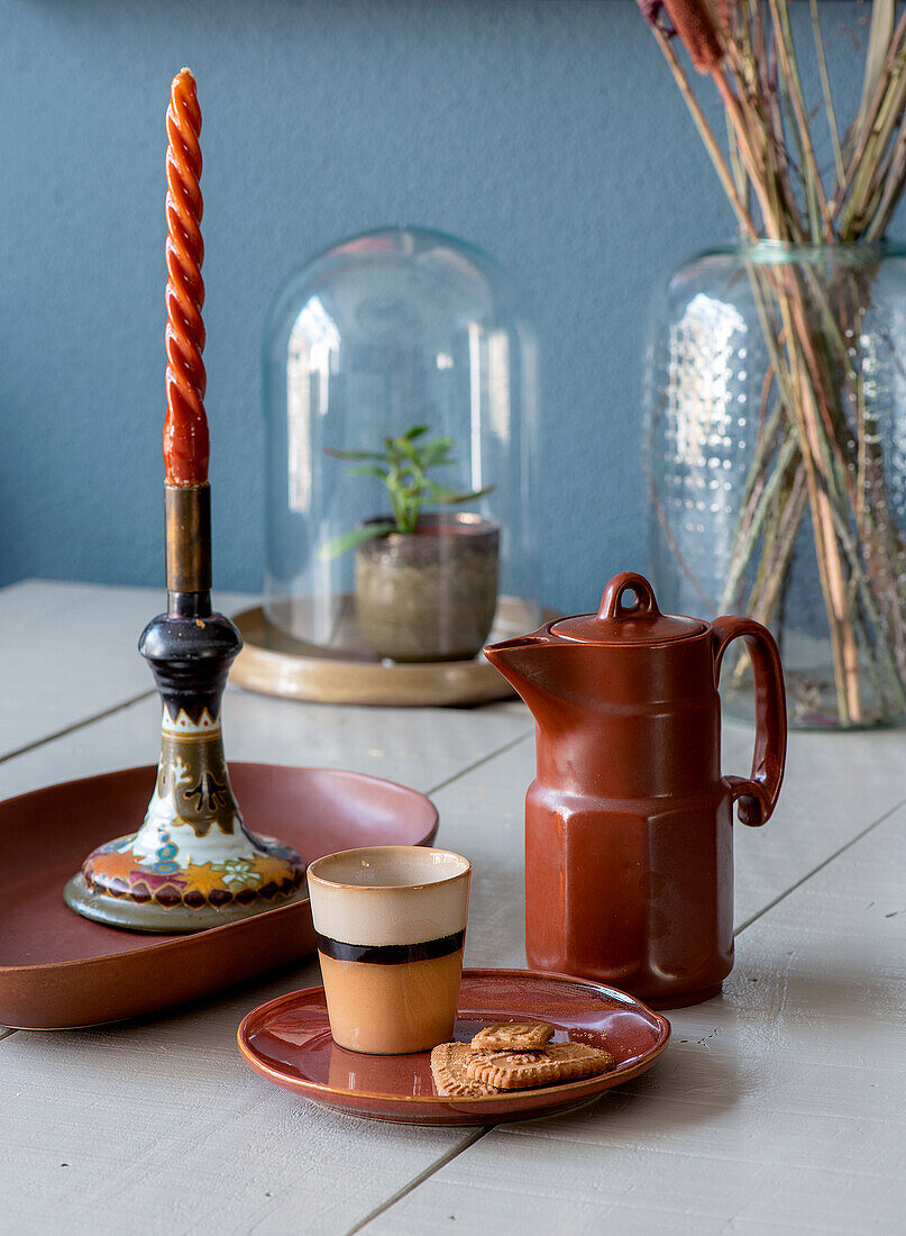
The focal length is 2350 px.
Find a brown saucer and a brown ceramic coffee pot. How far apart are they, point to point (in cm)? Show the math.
Brown saucer: pixel (409, 1080), depth ≈ 97.0 cm
Brown ceramic coffee pot: pixel (637, 790), depth ≈ 105.3 cm
Offset in the image plane ≈ 15.2 cm
Depth offset = 105.3 − 97.0 = 8.3 cm
Straight-line distance = √(offset in the image plane² + depth offset²) = √(15.2² + 8.3²) = 17.3 cm
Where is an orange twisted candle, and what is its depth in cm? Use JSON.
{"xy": [183, 292], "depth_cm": 109.6}
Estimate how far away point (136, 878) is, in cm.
112.5
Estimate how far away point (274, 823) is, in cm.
129.6
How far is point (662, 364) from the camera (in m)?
1.637
